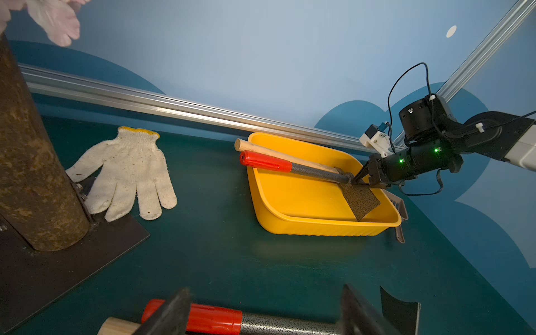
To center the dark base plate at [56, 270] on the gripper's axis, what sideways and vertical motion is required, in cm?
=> Left: 23.6 cm and down: 9.1 cm
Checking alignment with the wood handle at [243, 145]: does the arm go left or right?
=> Left
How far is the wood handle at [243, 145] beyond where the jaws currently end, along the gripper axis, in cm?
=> About 27.3 cm
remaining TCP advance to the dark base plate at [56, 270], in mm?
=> About 85 mm
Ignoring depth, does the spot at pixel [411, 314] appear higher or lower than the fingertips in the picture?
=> Lower
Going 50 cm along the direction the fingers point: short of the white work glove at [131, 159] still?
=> No
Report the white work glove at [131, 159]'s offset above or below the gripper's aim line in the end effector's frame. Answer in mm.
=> Down: 32 mm
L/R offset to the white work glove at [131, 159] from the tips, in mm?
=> Left: 242 mm
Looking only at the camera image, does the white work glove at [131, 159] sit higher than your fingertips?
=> Yes
